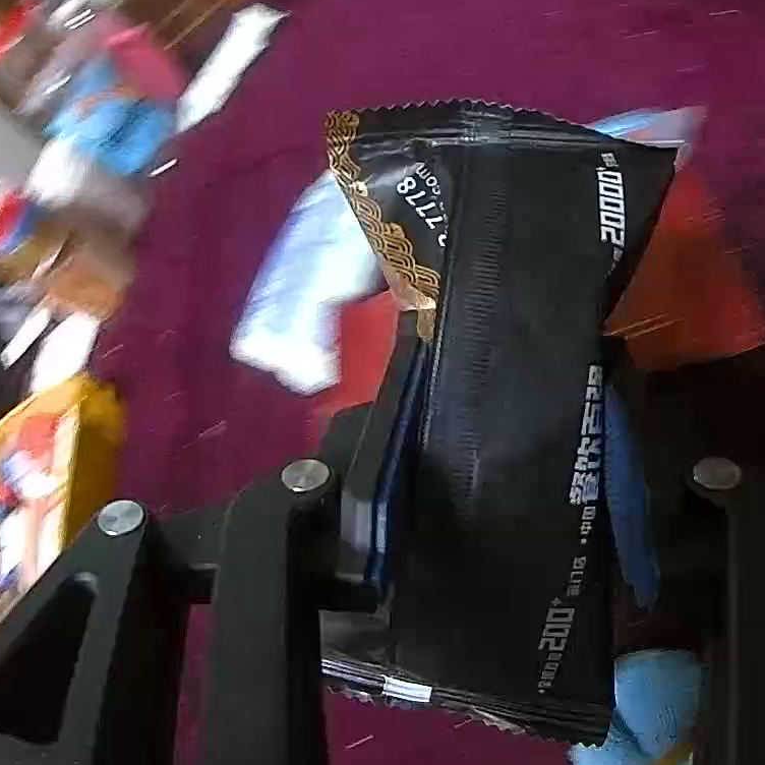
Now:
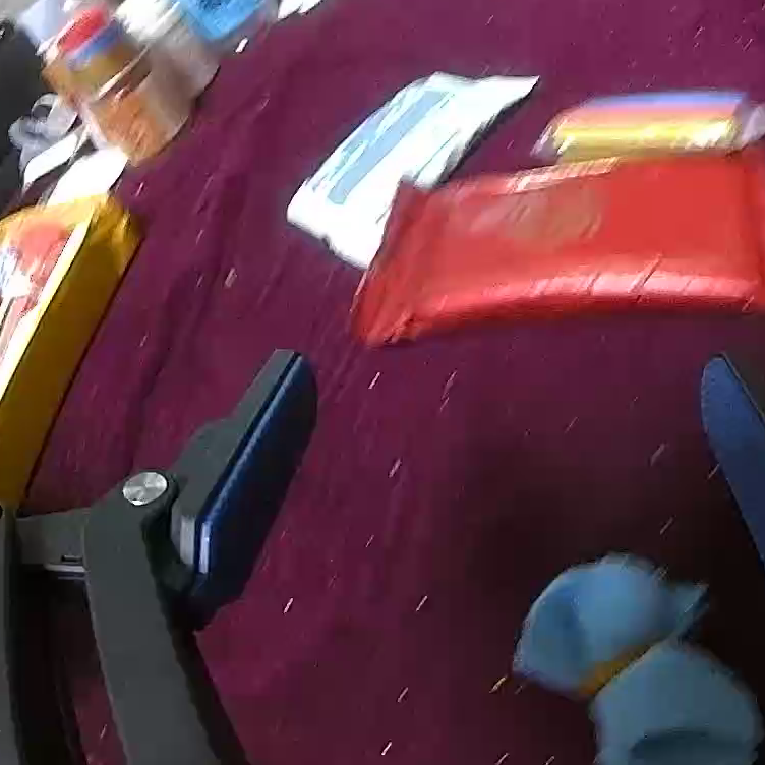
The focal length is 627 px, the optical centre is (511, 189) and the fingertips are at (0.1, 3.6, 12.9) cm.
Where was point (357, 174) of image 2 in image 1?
[293, 296]
